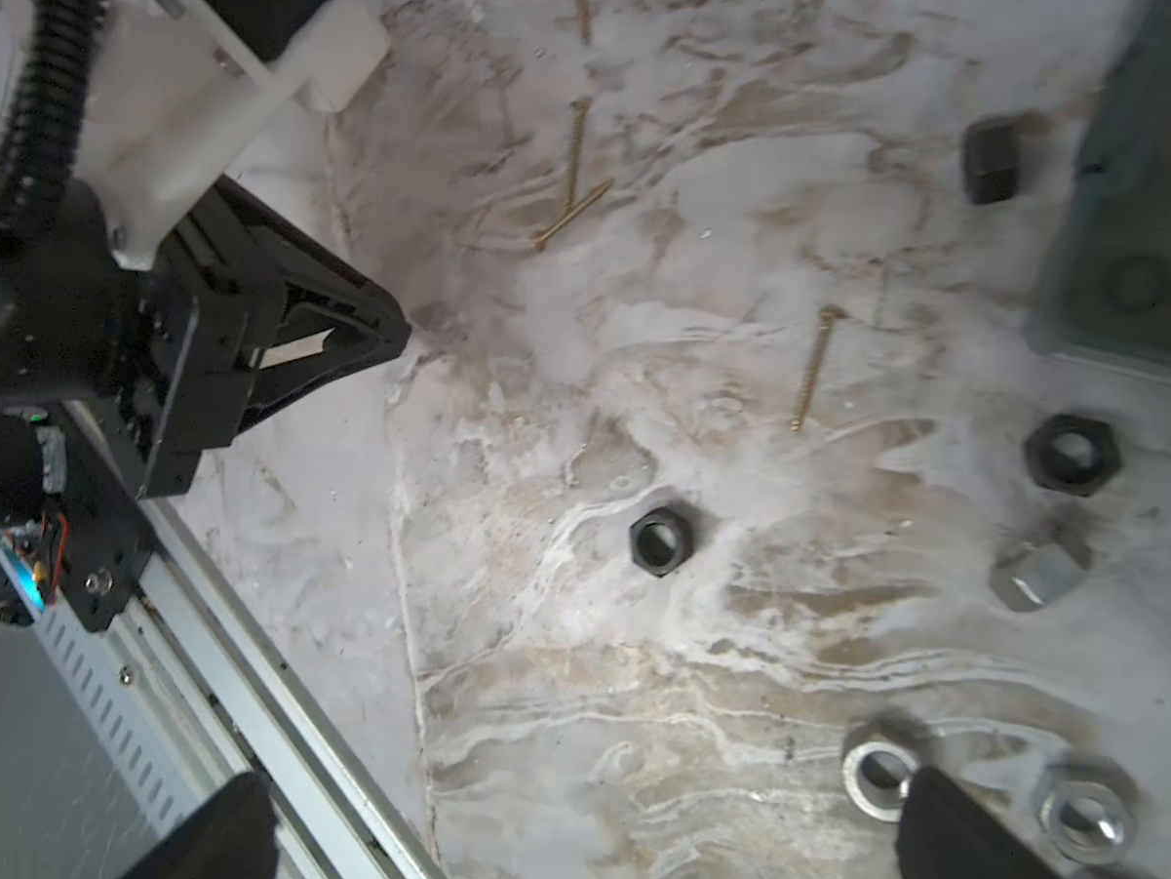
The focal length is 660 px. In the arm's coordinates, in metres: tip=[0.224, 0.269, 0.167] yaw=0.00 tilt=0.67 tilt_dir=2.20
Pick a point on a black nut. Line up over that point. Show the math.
Black nut: pixel (1073, 458)
Spot straight below the gripper: (765, 608)
Offset right in the image ~ 0.091 m
Offset up in the image ~ 0.048 m
Image right, in the arm's axes = (cos(yaw), sin(yaw)) = (cos(0.00), sin(0.00)) = (1.000, 0.000)
Image up, in the arm's axes = (-sin(yaw), cos(yaw)) = (0.000, 1.000)
Move = offset right * image right + offset up * image up = 0.091 * (1.000, 0.000) + 0.048 * (0.000, 1.000) = (0.091, 0.048) m
Target = tip + move = (0.224, 0.269) + (0.091, 0.048) = (0.315, 0.317) m
Length of the move = sqrt(0.091**2 + 0.048**2) = 0.103 m
Already lined up (within 0.02 m)? 0.103 >= 0.02, so no
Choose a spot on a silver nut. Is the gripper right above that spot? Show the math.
Silver nut: pixel (1086, 819)
Spot straight below the gripper: (765, 608)
Offset right in the image ~ 0.090 m
Offset up in the image ~ -0.050 m
Image right, in the arm's axes = (cos(yaw), sin(yaw)) = (cos(0.00), sin(0.00)) = (1.000, 0.000)
Image up, in the arm's axes = (-sin(yaw), cos(yaw)) = (0.000, 1.000)
Move = offset right * image right + offset up * image up = 0.090 * (1.000, 0.000) + (-0.050) * (0.000, 1.000) = (0.090, -0.050) m
Target = tip + move = (0.224, 0.269) + (0.090, -0.050) = (0.314, 0.219) m
Length of the move = sqrt(0.090**2 + (-0.050)**2) = 0.103 m
Lined up (within 0.02 m)? 0.103 >= 0.02, so no
